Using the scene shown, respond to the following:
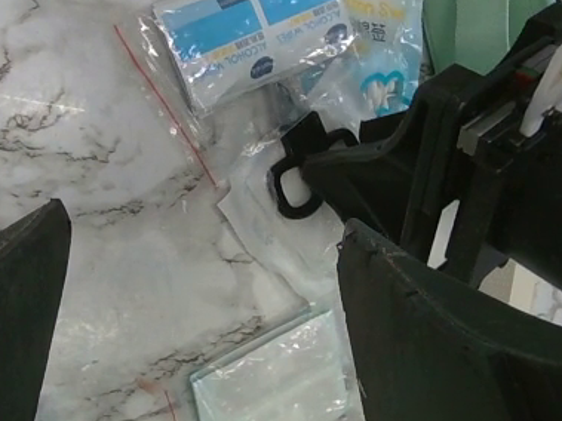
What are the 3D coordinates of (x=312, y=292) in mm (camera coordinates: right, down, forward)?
(17, 45, 333)

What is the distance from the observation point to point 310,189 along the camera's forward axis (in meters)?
0.308

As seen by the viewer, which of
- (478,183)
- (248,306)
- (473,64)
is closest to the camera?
(478,183)

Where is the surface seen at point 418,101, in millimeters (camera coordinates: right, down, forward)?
(45, -36, 192)

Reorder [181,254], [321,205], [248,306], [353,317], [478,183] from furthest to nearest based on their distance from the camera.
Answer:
[321,205] > [248,306] > [181,254] > [478,183] > [353,317]

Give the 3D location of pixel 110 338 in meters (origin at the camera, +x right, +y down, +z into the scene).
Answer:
(-0.074, 0.056, 0.251)

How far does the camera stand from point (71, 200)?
23.4cm

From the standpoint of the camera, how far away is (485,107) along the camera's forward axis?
0.193m

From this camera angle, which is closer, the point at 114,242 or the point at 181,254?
the point at 114,242

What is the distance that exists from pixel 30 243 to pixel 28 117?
11.0 centimetres

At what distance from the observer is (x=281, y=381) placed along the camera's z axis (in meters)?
0.320

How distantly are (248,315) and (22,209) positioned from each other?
0.425ft

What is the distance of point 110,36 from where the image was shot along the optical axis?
239 millimetres

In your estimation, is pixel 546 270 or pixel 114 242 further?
pixel 114 242

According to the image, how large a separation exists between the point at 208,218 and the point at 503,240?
132mm

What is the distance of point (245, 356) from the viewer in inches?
11.91

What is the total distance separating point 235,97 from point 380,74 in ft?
0.334

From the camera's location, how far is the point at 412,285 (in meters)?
0.102

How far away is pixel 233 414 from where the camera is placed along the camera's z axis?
298mm

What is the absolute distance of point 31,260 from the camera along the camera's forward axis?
0.424ft

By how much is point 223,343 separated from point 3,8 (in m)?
0.184

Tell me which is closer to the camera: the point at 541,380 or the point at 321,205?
the point at 541,380

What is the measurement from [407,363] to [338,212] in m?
0.189
